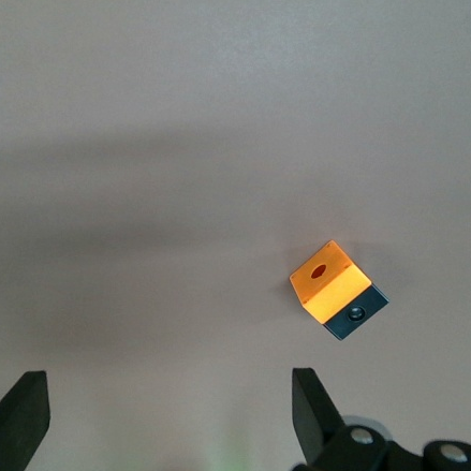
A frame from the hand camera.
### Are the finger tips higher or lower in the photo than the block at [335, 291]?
Lower

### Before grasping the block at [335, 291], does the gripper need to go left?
No

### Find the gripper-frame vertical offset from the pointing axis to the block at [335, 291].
Down: 1.8in

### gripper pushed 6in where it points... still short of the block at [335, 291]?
Yes

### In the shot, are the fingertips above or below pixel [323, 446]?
Above

